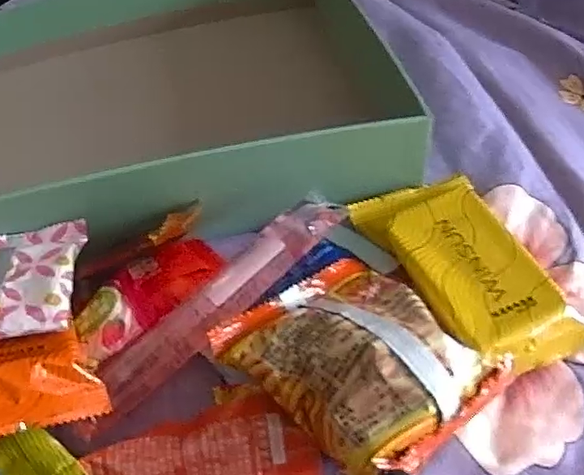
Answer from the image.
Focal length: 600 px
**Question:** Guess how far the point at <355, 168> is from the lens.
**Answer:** 11.8 inches.

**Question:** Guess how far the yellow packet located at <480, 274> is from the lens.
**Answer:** 10.3 inches.

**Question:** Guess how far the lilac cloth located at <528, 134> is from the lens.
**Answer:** 14.3 inches.

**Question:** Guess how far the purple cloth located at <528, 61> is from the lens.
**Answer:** 16.7 inches.

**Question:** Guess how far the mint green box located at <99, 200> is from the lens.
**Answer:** 11.0 inches.

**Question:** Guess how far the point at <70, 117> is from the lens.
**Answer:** 15.5 inches.

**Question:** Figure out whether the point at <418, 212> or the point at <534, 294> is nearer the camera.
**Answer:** The point at <534, 294>.

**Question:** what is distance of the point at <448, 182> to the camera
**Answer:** 12.4 inches.

